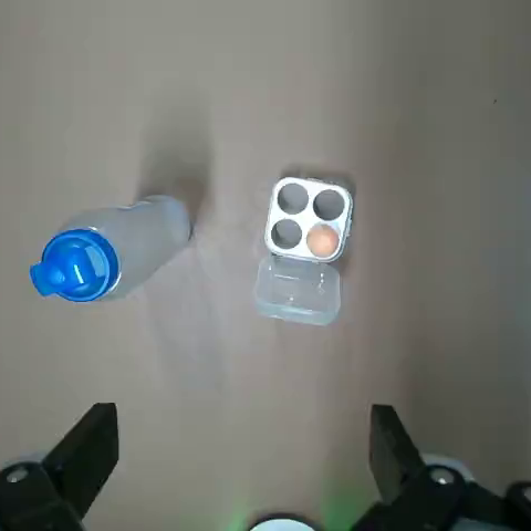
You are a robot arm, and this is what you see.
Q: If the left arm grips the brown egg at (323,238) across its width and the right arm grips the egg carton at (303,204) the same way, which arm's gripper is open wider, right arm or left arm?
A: Right arm
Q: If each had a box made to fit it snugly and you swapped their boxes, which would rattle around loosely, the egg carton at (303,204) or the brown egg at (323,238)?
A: The brown egg
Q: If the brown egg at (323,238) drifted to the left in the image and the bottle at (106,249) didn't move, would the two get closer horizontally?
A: Yes
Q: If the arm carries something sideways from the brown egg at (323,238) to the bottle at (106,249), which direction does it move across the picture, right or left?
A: Left
